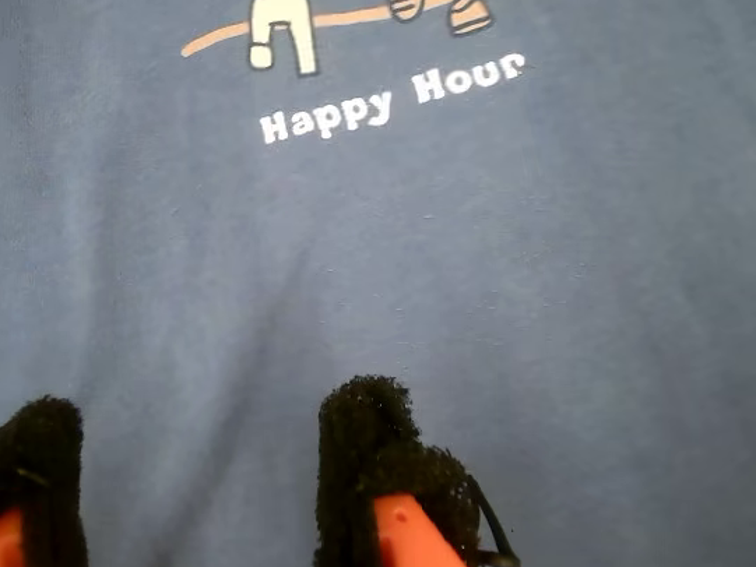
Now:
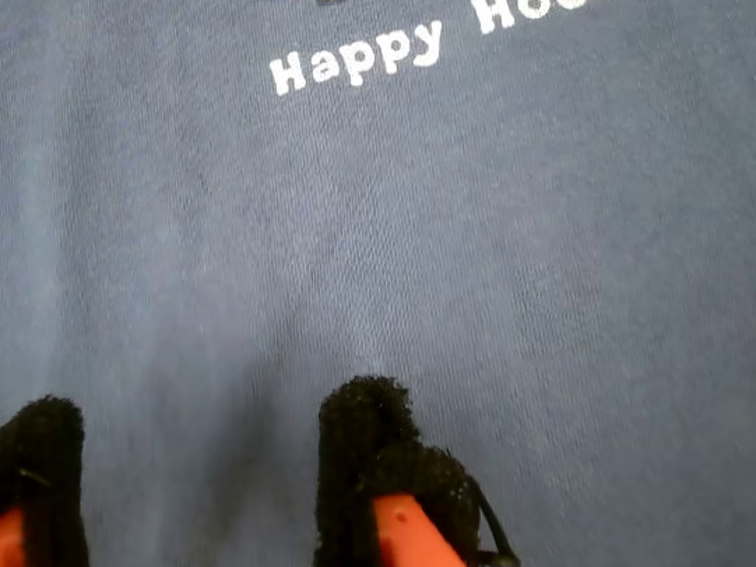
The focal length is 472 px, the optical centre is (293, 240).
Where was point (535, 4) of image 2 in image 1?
[460, 82]
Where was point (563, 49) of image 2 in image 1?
[480, 115]
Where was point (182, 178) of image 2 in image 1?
[191, 204]
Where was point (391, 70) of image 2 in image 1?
[353, 127]
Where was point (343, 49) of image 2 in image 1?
[316, 111]
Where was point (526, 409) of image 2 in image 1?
[446, 382]
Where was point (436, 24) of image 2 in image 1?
[386, 94]
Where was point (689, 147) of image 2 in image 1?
[570, 189]
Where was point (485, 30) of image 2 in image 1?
[422, 100]
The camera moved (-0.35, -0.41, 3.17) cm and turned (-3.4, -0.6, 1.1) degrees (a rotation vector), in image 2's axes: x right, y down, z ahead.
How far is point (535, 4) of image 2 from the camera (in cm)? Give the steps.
In image 1: (460, 82)
Lens distortion: small
Without the rotation = (460, 82) rotated by (3.4, 0.6, -1.1) degrees = (466, 46)
Disparity in x = 466 - 535 = -69 px
Pixels from centre = 466 - 293 = 173 px
Depth = (focal length * move right - pixels from centre * move ahead) / disparity = (472 * (-0.35) - 173 * 3.17) / (-69) = (-165.2 - 548.41) / (-69) = -713.61 / (-69) = 10.3 cm
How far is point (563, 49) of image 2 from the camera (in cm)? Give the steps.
In image 1: (480, 115)
Lens distortion: small
Without the rotation = (480, 115) rotated by (3.4, 0.6, -1.1) degrees = (486, 80)
Disparity in x = 486 - 563 = -77 px
Pixels from centre = 486 - 293 = 193 px
Depth = (focal length * move right - pixels from centre * move ahead) / disparity = (472 * (-0.35) - 193 * 3.17) / (-77) = (-165.2 - 611.81) / (-77) = -777.01 / (-77) = 10.1 cm
